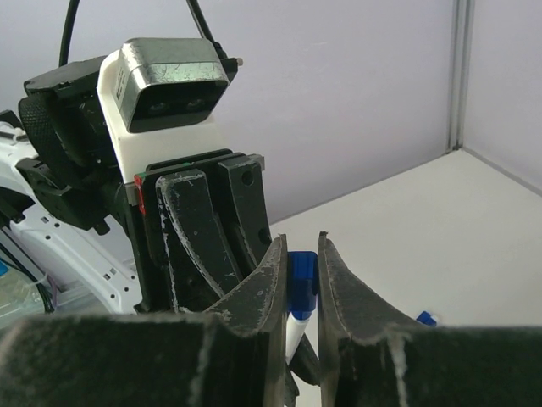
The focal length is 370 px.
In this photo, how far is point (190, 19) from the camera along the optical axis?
634 mm

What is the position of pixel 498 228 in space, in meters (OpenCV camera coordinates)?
(0.435, 0.048, 0.656)

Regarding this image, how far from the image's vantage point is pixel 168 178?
17.6 cm

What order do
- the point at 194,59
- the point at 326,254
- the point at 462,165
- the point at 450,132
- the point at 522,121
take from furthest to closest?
the point at 450,132, the point at 462,165, the point at 522,121, the point at 194,59, the point at 326,254

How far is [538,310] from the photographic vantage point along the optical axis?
51.5cm

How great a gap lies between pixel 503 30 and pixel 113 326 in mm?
863

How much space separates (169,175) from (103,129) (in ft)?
0.264

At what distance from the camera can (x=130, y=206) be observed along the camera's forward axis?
0.189 m

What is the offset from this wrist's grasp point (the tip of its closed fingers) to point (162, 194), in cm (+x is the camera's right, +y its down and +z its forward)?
(-6.4, -2.1, 2.6)

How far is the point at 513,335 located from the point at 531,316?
2.058 ft

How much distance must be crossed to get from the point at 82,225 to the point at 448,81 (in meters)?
0.842

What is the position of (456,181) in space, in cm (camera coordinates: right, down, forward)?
(42.1, -4.9, 79.1)

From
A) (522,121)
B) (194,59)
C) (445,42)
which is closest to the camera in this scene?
(194,59)

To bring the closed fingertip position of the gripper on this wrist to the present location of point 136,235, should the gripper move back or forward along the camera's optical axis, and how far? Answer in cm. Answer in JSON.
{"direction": "forward", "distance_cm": 4.8}

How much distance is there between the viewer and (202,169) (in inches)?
7.52

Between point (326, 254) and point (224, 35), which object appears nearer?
point (326, 254)

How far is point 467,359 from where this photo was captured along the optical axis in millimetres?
30

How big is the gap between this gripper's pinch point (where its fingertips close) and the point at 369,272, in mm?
546

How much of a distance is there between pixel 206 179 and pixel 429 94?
813 mm

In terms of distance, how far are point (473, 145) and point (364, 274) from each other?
0.483 meters

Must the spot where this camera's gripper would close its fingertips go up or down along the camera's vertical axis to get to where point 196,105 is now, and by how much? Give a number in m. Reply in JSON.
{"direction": "up", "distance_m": 0.064}

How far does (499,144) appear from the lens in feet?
2.572

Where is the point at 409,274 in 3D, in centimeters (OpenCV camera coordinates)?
(24.7, 12.6, 62.9)

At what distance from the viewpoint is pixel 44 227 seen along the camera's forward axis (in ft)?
1.579

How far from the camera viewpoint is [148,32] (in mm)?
627

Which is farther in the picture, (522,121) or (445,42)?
(445,42)

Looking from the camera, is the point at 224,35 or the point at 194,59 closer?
the point at 194,59
